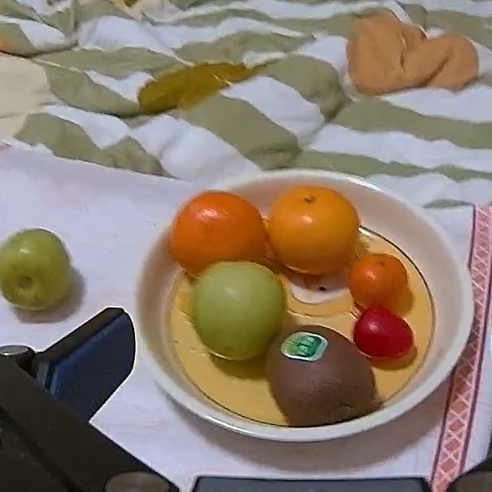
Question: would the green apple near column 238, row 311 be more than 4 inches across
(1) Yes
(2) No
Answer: 2

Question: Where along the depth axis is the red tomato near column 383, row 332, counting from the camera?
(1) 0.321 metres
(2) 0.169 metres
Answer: 1

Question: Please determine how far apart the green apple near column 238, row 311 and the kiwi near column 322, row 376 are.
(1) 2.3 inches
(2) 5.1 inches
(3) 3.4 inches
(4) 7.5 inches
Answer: 1

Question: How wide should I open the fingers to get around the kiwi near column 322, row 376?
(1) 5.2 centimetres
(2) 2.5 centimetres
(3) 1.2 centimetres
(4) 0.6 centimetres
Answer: 1

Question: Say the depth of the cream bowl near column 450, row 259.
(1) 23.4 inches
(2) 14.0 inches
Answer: 2

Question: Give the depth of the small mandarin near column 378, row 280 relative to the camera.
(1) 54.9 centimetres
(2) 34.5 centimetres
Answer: 2

